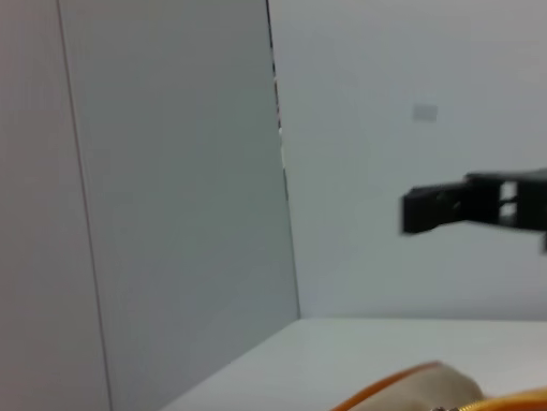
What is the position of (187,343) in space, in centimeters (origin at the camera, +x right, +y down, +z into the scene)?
(-9.1, 14.7, 68.8)

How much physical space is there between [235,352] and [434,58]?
17.49 inches

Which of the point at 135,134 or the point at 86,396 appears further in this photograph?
the point at 135,134

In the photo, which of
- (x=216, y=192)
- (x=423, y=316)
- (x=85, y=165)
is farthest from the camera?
(x=423, y=316)

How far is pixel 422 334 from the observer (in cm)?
80.2

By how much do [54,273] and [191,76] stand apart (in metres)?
0.301

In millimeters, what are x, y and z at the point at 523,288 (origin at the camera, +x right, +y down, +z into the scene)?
(313, 104, 831)

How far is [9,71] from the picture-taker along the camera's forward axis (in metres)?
0.502

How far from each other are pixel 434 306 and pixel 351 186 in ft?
0.639

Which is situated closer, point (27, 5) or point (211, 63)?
point (27, 5)

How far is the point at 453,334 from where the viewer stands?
0.788 meters

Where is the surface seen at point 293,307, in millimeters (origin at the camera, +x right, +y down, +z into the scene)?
(28, 146, 930)

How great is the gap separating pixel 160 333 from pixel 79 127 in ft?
0.717

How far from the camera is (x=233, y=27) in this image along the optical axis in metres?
0.831

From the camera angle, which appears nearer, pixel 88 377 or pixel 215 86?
pixel 88 377

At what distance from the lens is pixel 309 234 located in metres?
0.932

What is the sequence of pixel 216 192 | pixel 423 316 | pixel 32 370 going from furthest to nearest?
1. pixel 423 316
2. pixel 216 192
3. pixel 32 370

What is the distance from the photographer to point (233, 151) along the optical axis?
808mm

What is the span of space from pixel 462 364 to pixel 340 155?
1.104 feet

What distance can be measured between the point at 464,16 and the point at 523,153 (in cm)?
18.4

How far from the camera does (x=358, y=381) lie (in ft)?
2.174

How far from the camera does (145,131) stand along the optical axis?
0.652 metres

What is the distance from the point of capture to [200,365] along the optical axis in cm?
70.6
